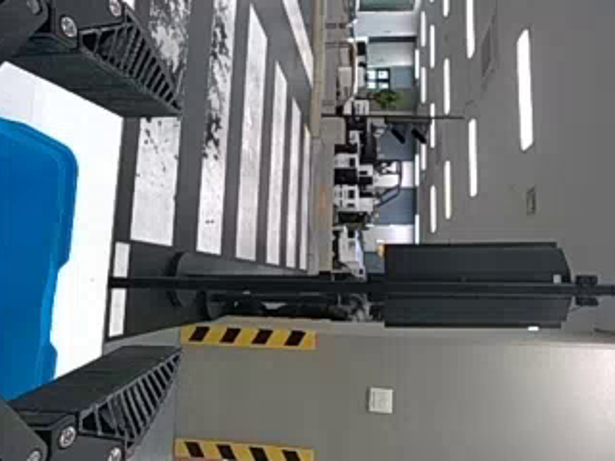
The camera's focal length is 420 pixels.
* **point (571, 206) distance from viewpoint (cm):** 323
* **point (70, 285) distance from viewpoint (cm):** 55
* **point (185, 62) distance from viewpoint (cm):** 247
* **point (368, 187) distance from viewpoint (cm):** 967
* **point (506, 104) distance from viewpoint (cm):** 496
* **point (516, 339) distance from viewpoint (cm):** 223
